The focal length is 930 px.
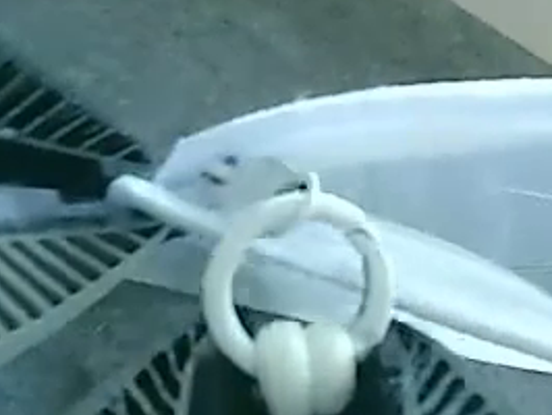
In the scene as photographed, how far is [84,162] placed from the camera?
0.532 ft

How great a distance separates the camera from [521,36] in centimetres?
51.8

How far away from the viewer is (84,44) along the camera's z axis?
0.382 metres

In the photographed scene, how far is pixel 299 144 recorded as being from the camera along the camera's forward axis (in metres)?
0.156

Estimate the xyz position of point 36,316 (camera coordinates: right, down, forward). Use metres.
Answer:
(-0.036, 0.016, 0.146)

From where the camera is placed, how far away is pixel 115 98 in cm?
36.8

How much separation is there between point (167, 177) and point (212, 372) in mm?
60

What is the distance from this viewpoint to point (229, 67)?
406 millimetres

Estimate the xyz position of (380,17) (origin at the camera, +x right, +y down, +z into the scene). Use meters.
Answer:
(0.054, -0.099, 0.478)

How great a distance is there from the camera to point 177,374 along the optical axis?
111 mm

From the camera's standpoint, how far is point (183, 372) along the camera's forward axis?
0.367ft

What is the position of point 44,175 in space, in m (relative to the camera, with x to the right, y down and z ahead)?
(-0.039, -0.006, 0.163)

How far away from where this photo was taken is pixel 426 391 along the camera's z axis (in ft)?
0.347
